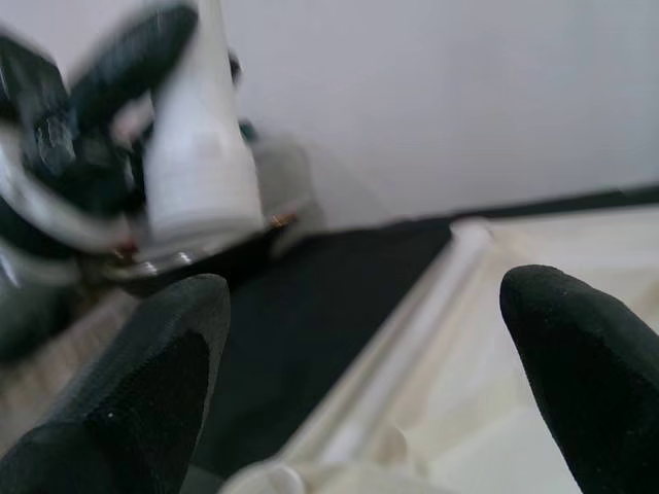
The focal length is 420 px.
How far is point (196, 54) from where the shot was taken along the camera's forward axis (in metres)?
0.171

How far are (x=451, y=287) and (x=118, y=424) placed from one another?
0.381m

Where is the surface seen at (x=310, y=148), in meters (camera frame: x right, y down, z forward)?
(-0.036, -0.181, 0.802)

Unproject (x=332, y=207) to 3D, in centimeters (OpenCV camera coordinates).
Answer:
(0.7, -7.0, 83.0)

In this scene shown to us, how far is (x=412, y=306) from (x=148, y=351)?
0.352 m

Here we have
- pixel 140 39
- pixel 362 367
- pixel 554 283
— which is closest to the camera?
pixel 554 283

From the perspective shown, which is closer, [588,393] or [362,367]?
[588,393]

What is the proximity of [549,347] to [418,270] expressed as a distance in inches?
15.37

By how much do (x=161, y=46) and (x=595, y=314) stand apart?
0.168 meters

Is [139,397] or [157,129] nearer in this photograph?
[139,397]

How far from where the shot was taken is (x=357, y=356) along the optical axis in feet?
1.132

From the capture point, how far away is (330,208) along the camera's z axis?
0.832 meters

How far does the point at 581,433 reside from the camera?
0.234 feet

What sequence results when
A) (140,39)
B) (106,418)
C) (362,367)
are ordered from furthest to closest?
1. (362,367)
2. (140,39)
3. (106,418)

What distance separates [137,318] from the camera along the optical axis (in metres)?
0.073

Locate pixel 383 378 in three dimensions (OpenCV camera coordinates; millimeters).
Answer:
(42, 103, 313)

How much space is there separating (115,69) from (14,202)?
72 mm

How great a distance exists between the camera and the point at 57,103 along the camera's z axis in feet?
0.530

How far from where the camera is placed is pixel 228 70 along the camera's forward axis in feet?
0.602

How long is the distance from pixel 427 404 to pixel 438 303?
5.04 inches

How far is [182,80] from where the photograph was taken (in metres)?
0.170

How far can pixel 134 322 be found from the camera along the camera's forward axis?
72 millimetres

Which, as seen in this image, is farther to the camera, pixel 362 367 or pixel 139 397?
pixel 362 367
